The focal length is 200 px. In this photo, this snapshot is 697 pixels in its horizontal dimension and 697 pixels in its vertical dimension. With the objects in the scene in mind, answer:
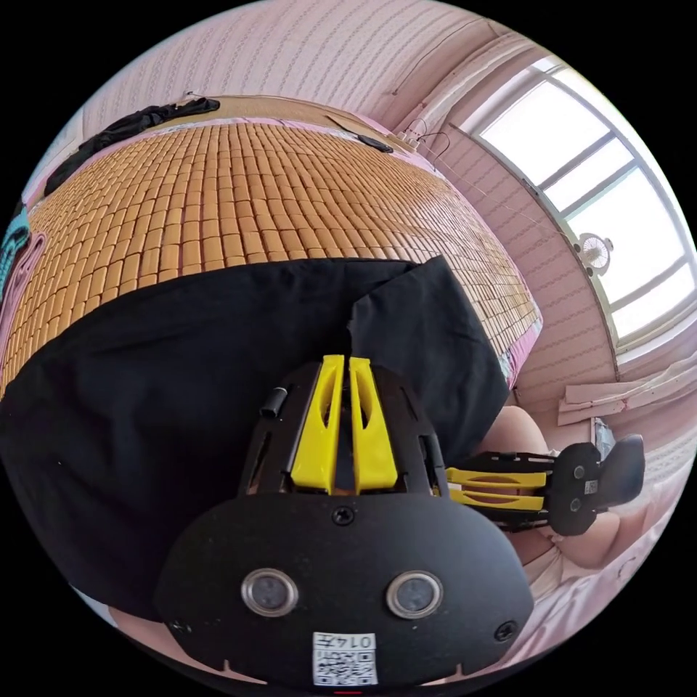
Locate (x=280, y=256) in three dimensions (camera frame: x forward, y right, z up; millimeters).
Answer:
(204, -78, 110)

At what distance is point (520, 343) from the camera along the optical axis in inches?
16.93

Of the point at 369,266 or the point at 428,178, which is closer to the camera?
the point at 369,266

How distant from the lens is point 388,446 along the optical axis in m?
0.072

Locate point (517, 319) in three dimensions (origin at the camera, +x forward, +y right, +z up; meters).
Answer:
(0.459, 0.467, 0.103)

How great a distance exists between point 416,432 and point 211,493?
14.2cm

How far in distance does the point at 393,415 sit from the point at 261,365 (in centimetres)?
11.2

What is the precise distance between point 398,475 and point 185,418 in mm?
141

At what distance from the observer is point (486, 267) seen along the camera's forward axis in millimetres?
473

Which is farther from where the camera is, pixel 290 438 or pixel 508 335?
pixel 508 335

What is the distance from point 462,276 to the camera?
0.370 m

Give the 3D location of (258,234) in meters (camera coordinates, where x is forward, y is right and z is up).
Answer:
(0.203, -0.109, 0.144)

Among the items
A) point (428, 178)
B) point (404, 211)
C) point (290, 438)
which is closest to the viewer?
point (290, 438)

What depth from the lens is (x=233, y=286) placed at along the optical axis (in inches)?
6.01

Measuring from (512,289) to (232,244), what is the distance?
781 mm

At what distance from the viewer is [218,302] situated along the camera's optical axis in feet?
0.472

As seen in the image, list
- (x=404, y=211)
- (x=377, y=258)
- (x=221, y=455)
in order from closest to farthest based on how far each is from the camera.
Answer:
(x=221, y=455) < (x=377, y=258) < (x=404, y=211)

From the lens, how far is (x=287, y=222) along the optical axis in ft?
0.745

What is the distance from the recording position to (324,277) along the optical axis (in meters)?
0.200

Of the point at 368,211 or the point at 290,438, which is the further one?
the point at 368,211

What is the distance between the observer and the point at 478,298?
0.370 meters

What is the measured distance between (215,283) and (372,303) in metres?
0.155

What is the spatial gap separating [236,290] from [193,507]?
0.173 metres
